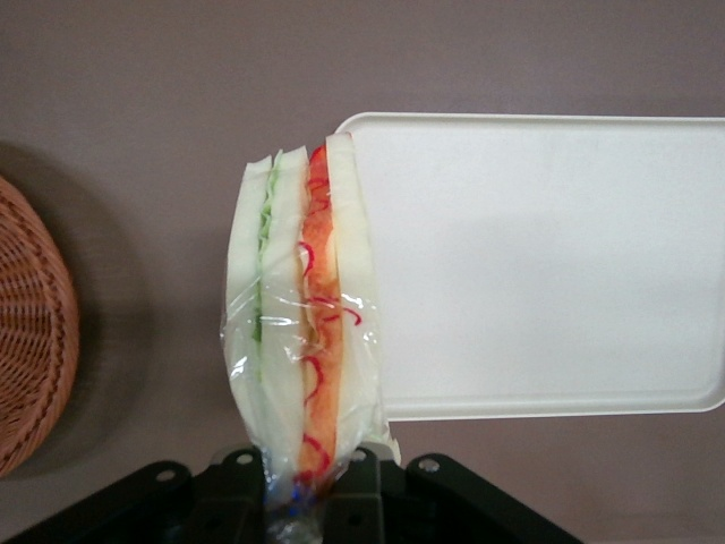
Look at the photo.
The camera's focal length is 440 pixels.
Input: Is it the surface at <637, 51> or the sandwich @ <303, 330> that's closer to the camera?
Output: The sandwich @ <303, 330>
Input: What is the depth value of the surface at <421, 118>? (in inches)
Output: ~14.5 in
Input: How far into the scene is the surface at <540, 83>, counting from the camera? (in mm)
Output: ~369 mm
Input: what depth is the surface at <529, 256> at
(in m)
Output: ~0.390 m
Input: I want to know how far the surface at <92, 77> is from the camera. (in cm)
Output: ~35.2 cm
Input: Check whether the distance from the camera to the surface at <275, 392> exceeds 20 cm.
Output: No
